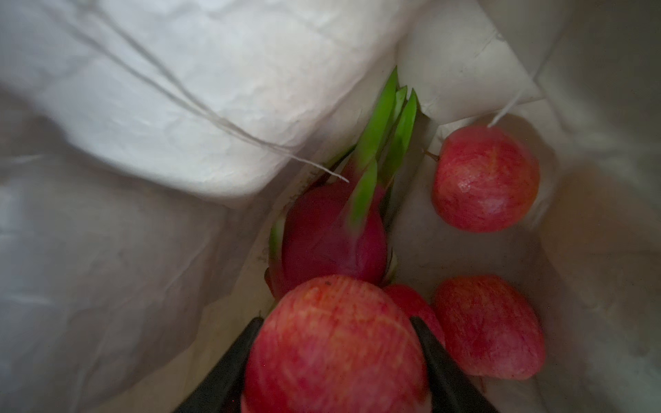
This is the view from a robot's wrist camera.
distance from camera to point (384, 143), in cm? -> It's about 17.3 centimetres away.
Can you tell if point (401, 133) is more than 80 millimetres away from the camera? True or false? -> True.
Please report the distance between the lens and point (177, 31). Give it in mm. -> Roughly 45 millimetres from the viewpoint.
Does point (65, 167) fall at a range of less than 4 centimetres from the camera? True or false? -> False.
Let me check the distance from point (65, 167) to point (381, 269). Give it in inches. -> Roughly 6.1 inches.
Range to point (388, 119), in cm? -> It's about 17.4 centimetres away.
